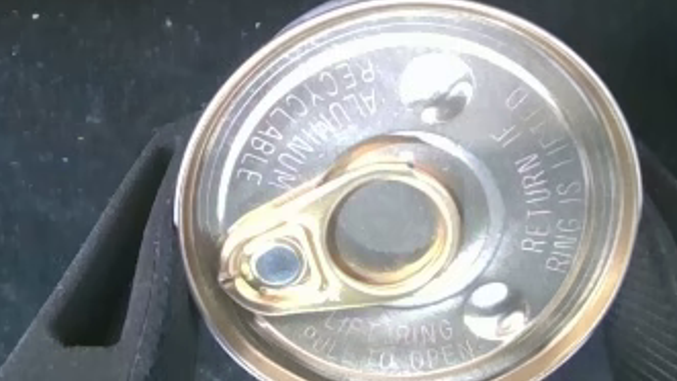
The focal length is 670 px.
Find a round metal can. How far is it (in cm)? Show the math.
Pixel: (410, 197)
Opposite edges: (207, 108), (605, 308)
Apparent size = sqrt((605 - 207)**2 + (308 - 108)**2) = 445 px
Real size ~ 6.9 cm
Depth = focal length * real size / apparent size = 670 * 6.9 / 445 = 10.4 cm
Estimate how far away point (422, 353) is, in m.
0.107
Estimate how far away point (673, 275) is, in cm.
9.3
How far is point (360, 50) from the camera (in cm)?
9.5
